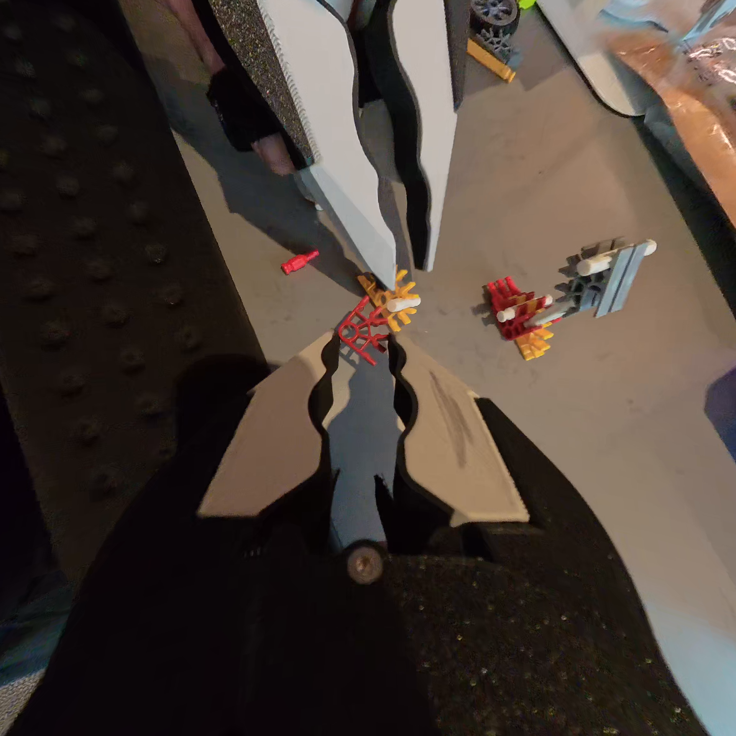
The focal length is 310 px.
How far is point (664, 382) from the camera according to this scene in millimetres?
194

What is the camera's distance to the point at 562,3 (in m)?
0.242

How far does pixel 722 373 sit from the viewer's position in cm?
20.3

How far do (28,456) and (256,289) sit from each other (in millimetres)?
115

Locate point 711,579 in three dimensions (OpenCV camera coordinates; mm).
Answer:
(194, 119, 174)

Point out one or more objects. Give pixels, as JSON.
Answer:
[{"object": "red connector", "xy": [360, 332]}]

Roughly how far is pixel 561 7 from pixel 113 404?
16.00 inches

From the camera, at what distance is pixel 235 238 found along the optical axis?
6.66 inches

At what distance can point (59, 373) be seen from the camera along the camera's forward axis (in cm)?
12.6

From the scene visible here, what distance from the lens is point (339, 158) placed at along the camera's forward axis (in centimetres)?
10.9

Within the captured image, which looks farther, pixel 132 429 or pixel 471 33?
pixel 471 33

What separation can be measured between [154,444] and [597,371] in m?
0.238

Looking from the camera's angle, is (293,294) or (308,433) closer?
(308,433)

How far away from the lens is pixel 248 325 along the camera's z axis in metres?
0.152

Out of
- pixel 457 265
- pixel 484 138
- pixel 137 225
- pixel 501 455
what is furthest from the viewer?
pixel 484 138

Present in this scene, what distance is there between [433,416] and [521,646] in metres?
0.051

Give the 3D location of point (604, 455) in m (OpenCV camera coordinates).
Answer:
(0.137, 0.051, 0.179)

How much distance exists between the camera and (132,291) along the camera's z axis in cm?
13.6
